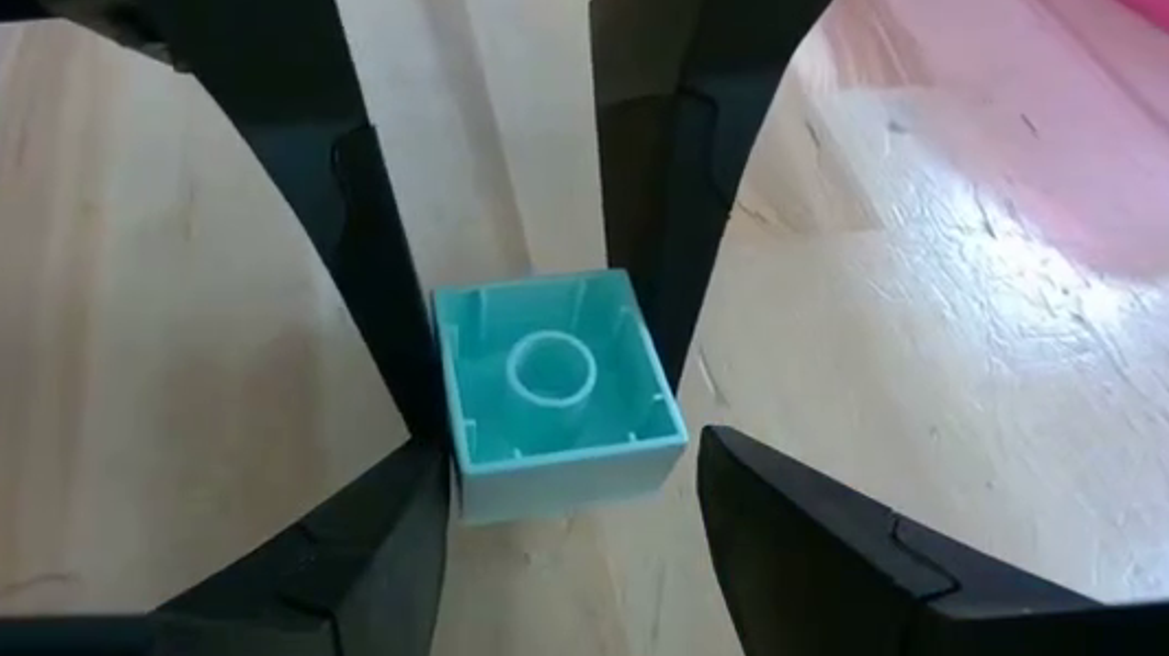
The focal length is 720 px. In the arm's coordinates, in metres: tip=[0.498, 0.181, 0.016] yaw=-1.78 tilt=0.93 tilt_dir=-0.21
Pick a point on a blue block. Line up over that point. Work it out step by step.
Blue block: at (571, 437)
Going straight down, the gripper lands at: (589, 471)
Error right in the picture: about -0.003 m
Error up in the picture: about 0.001 m
Picture right, in the arm's axes = (cos(yaw), sin(yaw)) = (cos(-1.78), sin(-1.78)) = (-0.208, -0.978)
Picture up, in the arm's axes = (-sin(yaw), cos(yaw)) = (0.978, -0.208)
Move = error right * picture right + error up * picture up = -0.003 * (-0.208, -0.978) + 0.001 * (0.978, -0.208) = (0.002, 0.003) m
Goal = tip + move = (0.498, 0.181) + (0.002, 0.003) = (0.500, 0.184) m
Distance to move = sqrt(0.002^2 + 0.003^2) = 0.004 m
Lined up before the move (within 0.02 m)? 0.004 < 0.02, so yes
